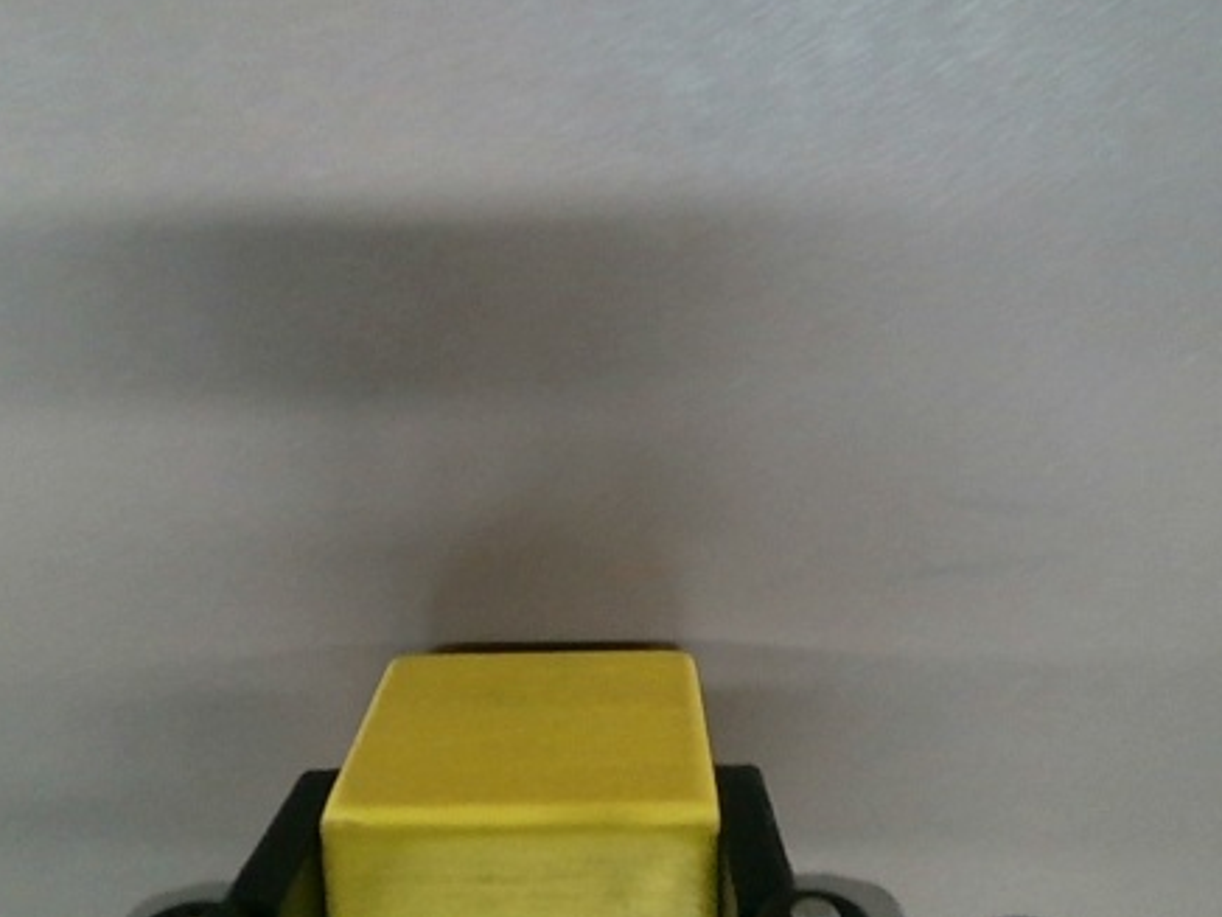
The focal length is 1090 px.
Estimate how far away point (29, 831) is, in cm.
19.4
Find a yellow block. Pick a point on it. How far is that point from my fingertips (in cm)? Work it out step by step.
Where the fingertips would meet: pixel (529, 820), depth: about 16.4 cm
Yellow block: pixel (522, 814), depth: about 13.5 cm
Forward = object depth - fingertip depth = 13.5 - 16.4 = -2.9 cm
Right of the fingertips: about 0.1 cm
Down from the fingertips: about -1.1 cm
Total distance = sqrt(forward^2 + right^2 + down^2) = sqrt((-2.9)^2 + 0.1^2 + (-1.1)^2) = 3.1 cm
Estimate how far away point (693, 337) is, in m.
0.168
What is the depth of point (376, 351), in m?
0.171
